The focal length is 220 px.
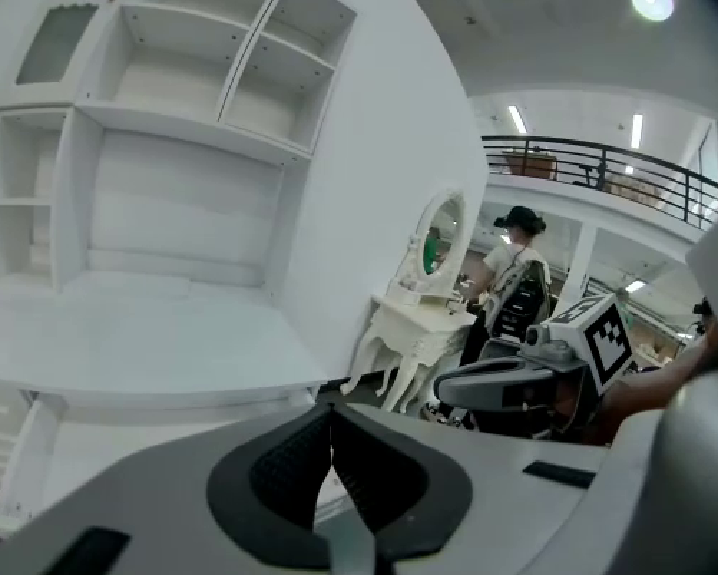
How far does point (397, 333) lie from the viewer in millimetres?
1221

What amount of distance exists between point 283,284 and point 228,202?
0.39 metres

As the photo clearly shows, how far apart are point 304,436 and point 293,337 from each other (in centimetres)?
53.4

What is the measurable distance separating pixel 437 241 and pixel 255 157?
1.42m

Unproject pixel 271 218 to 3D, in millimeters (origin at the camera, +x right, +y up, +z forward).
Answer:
(-352, 287, 821)

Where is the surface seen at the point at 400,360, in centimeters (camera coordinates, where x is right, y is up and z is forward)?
(30.2, -51.6, 149.7)

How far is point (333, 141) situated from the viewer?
86.1 cm

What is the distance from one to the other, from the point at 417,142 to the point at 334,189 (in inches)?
25.64

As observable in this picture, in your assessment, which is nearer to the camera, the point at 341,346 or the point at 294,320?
the point at 294,320

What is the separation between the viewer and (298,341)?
0.57 m

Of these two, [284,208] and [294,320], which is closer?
[284,208]

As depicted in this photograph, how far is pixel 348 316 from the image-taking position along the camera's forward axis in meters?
1.30

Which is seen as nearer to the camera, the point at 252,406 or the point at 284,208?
the point at 252,406

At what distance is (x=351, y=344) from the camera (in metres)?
1.42

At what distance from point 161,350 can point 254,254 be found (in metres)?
0.57

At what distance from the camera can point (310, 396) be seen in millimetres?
450

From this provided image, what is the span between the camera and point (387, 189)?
114.9cm

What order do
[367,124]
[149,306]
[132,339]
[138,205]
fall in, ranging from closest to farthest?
[132,339] < [149,306] < [138,205] < [367,124]

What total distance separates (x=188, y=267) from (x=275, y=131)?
623mm

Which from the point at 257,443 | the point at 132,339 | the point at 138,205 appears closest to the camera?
the point at 257,443

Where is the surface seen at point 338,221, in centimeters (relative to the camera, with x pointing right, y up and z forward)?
(-9.3, 32.2, 103.0)

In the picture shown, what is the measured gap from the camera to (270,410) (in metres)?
0.45

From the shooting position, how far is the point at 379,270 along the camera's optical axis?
1323 mm
